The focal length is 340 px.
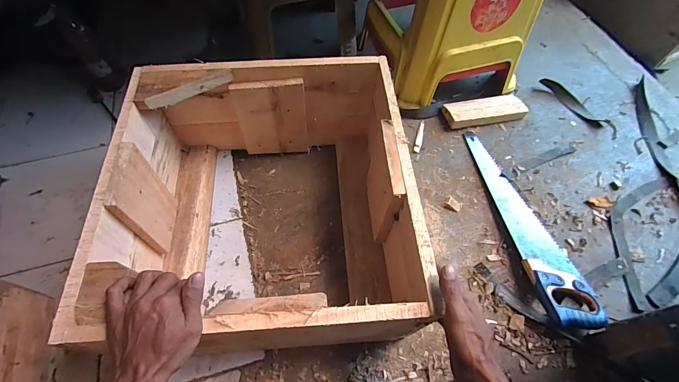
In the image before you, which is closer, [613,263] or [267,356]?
[267,356]

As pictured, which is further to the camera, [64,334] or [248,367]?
[248,367]

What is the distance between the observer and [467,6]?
2.339ft

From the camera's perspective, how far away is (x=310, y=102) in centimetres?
71.7

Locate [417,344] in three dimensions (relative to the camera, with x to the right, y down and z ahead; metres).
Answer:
(0.143, 0.284, 0.622)

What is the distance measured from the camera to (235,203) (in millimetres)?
759

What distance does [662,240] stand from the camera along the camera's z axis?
28.81 inches

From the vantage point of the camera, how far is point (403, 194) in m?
0.510

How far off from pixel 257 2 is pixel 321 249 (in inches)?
23.97

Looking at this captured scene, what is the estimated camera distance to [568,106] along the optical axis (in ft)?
3.053

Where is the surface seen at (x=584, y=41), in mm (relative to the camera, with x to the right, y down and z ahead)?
(739, -452, 1061)

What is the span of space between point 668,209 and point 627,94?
0.349 m

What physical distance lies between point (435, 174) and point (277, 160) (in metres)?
0.385

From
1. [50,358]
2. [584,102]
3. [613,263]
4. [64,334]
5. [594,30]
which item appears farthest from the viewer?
[594,30]

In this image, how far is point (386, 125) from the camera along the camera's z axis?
1.886 ft

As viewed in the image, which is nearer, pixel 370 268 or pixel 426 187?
pixel 370 268

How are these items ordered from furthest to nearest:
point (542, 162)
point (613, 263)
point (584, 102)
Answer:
point (584, 102) > point (542, 162) > point (613, 263)

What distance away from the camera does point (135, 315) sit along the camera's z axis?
0.365 m

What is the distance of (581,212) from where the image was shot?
768 mm

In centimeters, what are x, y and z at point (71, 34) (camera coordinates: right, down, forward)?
(-64.1, -37.3, 78.5)

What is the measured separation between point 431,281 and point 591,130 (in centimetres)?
73.7

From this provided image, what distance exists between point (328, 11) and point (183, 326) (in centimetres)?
95.5

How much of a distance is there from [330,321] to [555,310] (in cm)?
44.1
